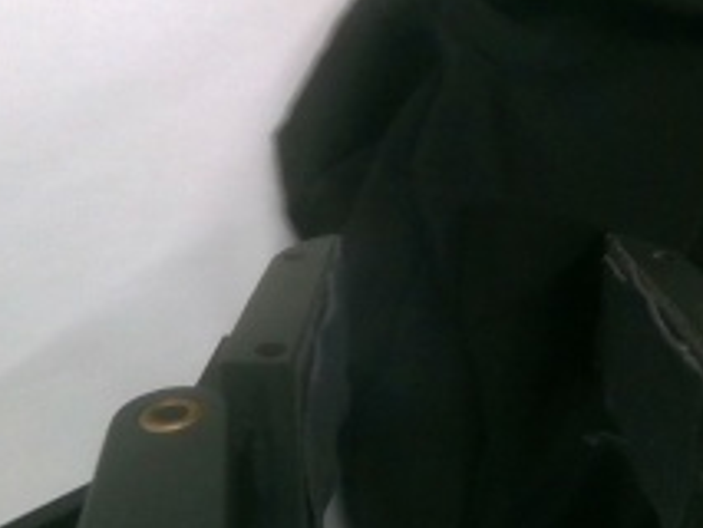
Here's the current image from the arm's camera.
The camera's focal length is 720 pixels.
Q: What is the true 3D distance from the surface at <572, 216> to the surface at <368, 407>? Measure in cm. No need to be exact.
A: About 6 centimetres apart.
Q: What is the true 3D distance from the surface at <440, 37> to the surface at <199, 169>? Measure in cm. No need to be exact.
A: About 7 centimetres apart.
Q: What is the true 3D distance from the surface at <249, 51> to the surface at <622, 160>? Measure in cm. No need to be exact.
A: About 10 centimetres apart.
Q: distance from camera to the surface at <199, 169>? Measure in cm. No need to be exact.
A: About 16 centimetres from the camera.
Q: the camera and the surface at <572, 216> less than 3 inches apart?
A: No.
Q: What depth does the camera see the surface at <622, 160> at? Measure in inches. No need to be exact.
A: Somewhere near 6 inches.
